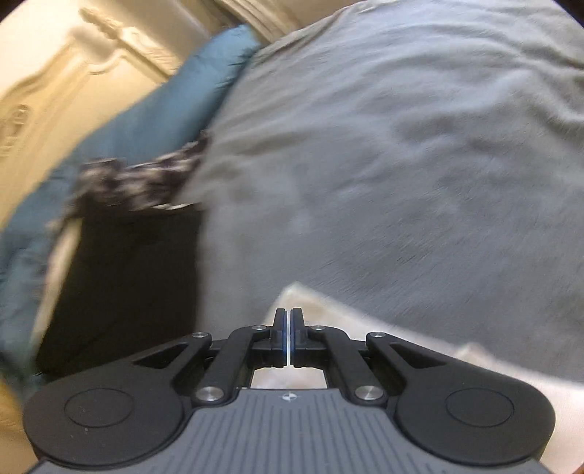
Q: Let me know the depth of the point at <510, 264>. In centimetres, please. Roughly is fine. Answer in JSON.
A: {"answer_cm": 12}
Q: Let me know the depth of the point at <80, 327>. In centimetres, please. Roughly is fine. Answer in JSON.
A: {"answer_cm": 26}
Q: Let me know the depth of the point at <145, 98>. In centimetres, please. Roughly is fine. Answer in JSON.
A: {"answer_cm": 66}
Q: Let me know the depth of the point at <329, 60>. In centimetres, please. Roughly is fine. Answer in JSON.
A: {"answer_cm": 37}
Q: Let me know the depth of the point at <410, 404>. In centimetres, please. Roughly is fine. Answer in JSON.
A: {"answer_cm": 5}
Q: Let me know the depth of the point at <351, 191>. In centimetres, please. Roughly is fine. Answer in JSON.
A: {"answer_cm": 23}
